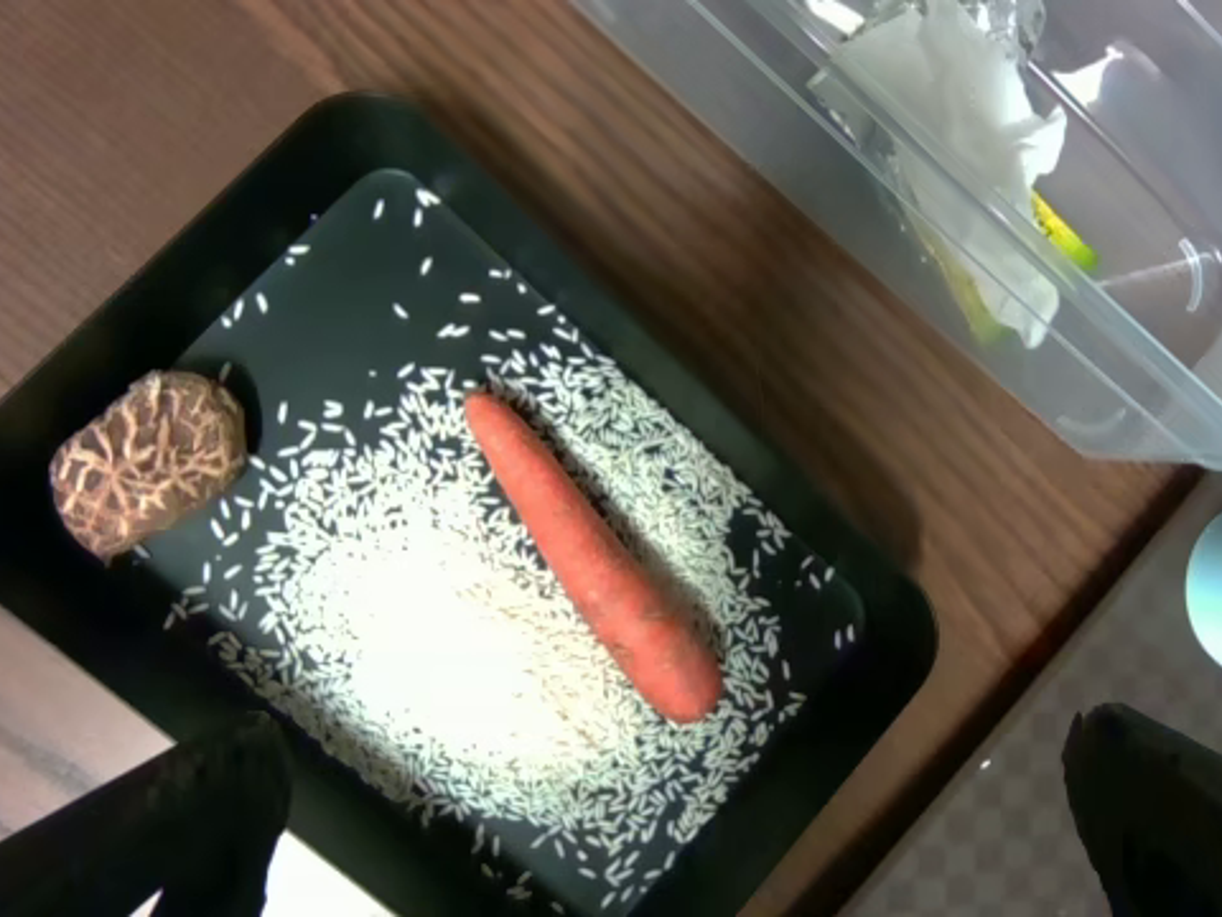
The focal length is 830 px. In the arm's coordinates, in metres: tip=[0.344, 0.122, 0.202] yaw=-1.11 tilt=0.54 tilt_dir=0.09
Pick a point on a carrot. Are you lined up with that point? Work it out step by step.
Carrot: at (637, 620)
Spot straight below the gripper: (555, 580)
Error right in the image ≈ 0.026 m
Error up in the image ≈ -0.012 m
Image right, in the arm's axes = (cos(yaw), sin(yaw)) = (cos(-1.11), sin(-1.11)) = (0.445, -0.896)
Image up, in the arm's axes = (-sin(yaw), cos(yaw)) = (0.896, 0.445)
Move = error right * image right + error up * image up = 0.026 * (0.445, -0.896) + (-0.012) * (0.896, 0.445) = (0.001, -0.029) m
Target = tip + move = (0.344, 0.122) + (0.001, -0.029) = (0.345, 0.093) m
Length of the move = sqrt(0.001^2 + (-0.029)^2) = 0.029 m
Lined up (within 0.02 m)? 0.029 >= 0.02, so no
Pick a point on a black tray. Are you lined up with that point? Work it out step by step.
Black tray: at (95, 610)
Spot straight below the gripper: (555, 580)
Error right in the image ≈ -0.148 m
Error up in the image ≈ -0.009 m
Image right, in the arm's axes = (cos(yaw), sin(yaw)) = (cos(-1.11), sin(-1.11)) = (0.445, -0.896)
Image up, in the arm's axes = (-sin(yaw), cos(yaw)) = (0.896, 0.445)
Move = error right * image right + error up * image up = -0.148 * (0.445, -0.896) + (-0.009) * (0.896, 0.445) = (-0.074, 0.129) m
Target = tip + move = (0.344, 0.122) + (-0.074, 0.129) = (0.270, 0.251) m
Length of the move = sqrt((-0.074)^2 + 0.129^2) = 0.149 m
Lined up (within 0.02 m)? 0.149 >= 0.02, so no
